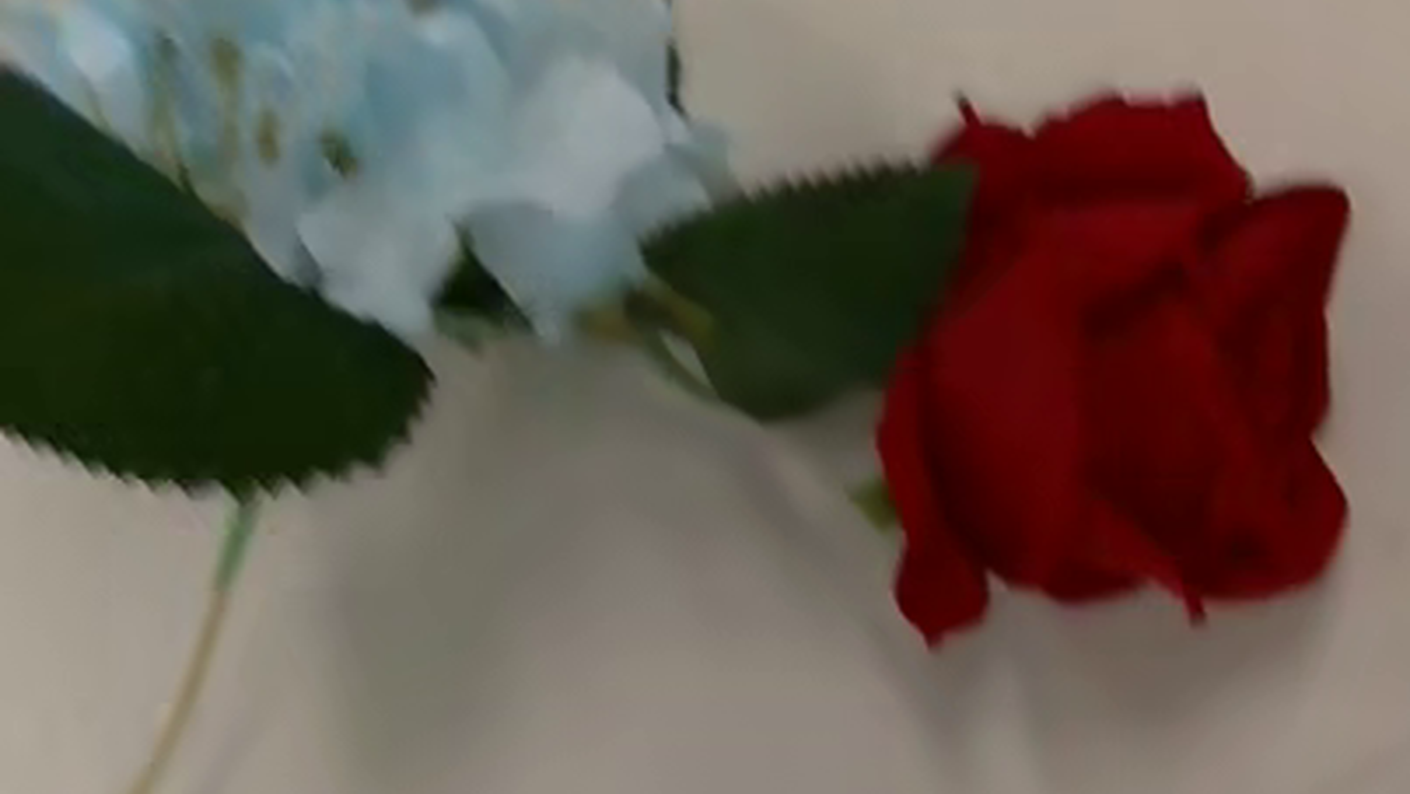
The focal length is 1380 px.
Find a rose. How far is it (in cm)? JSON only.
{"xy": [1117, 351], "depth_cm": 19.1}
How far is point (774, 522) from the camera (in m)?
0.276
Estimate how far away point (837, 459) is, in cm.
27.3
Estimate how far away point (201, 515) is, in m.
0.353
